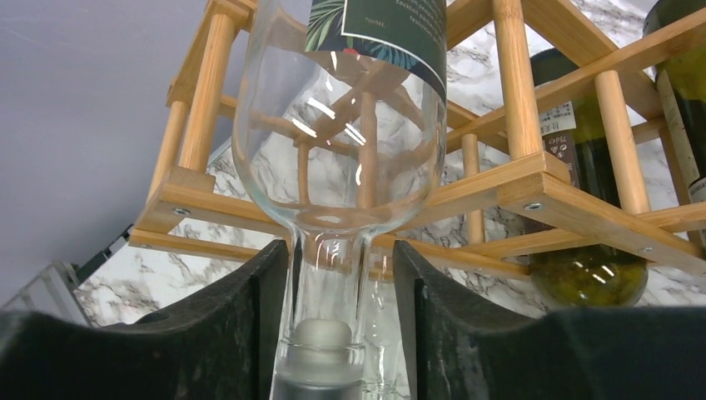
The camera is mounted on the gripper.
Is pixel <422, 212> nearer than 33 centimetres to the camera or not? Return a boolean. true
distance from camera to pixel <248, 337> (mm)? Close to 90 millimetres.
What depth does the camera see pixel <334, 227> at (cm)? Estimated at 12.9 centimetres.
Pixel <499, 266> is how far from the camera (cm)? I'd estimate 26.5 centimetres.
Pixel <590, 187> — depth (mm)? Roughly 256 millimetres.
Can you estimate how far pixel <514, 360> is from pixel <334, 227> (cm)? It's about 8.9 centimetres.
